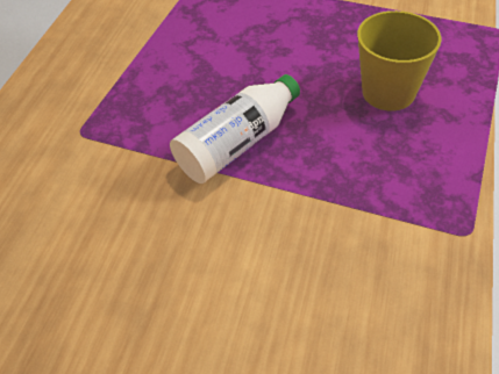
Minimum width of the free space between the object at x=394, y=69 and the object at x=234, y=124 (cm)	7 centimetres
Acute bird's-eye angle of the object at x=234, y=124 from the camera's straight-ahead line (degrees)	50°
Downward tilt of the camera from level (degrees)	52°
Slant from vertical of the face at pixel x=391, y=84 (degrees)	9°
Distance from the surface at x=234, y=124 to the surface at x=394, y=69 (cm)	18 centimetres
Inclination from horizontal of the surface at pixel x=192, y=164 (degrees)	89°
